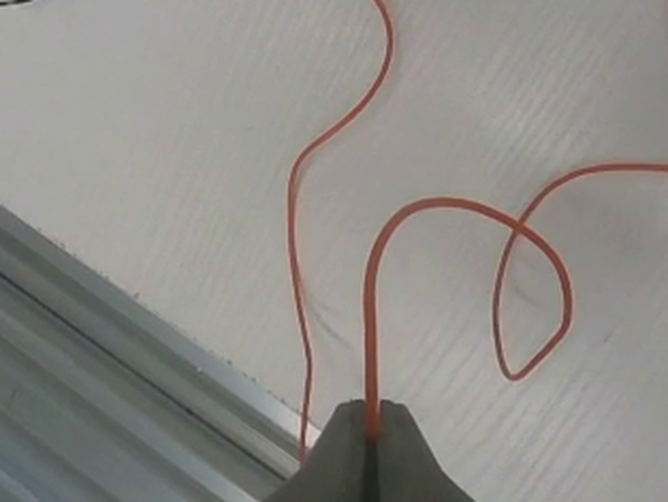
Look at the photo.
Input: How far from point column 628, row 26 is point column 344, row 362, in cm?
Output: 14.6 cm
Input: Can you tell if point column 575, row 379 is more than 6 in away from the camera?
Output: yep
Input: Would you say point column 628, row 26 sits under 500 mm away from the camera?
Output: yep
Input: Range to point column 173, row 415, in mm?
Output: 327 mm
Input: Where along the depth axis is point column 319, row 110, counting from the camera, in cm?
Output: 29.2 cm
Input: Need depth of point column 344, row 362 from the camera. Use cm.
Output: 30.1 cm
